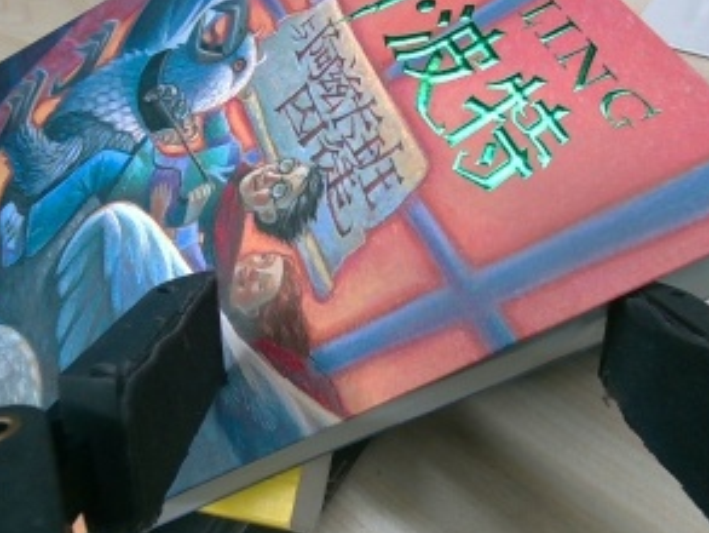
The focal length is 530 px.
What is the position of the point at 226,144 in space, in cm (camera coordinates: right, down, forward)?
(-3.0, -2.9, 12.3)

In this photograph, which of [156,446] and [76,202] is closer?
[156,446]

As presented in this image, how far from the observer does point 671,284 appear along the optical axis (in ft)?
0.28

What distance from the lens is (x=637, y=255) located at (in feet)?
0.26

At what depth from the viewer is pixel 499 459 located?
144 mm

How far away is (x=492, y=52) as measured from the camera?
0.10m

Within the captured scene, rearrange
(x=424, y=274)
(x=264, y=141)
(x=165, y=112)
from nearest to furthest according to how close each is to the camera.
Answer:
1. (x=424, y=274)
2. (x=264, y=141)
3. (x=165, y=112)

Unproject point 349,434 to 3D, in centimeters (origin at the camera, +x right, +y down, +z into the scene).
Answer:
(-0.1, 3.6, 11.1)

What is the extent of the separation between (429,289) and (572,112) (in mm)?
41

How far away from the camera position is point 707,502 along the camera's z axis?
0.07m

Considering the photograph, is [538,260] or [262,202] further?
[262,202]

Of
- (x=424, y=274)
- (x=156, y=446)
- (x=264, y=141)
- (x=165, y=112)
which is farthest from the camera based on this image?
(x=165, y=112)

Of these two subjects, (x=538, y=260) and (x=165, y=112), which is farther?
(x=165, y=112)

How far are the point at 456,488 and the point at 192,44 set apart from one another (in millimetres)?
146

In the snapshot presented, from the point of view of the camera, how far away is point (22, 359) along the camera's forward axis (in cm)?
11.1

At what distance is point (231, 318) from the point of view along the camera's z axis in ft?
0.33

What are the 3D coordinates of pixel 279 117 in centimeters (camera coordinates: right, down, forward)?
(-1.7, -3.4, 12.1)

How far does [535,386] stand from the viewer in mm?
148

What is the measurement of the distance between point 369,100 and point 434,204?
0.03 meters

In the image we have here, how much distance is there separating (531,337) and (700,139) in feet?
0.14

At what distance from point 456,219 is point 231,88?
74mm

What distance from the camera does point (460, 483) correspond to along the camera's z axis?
0.14 m

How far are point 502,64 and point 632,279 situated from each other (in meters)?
0.05
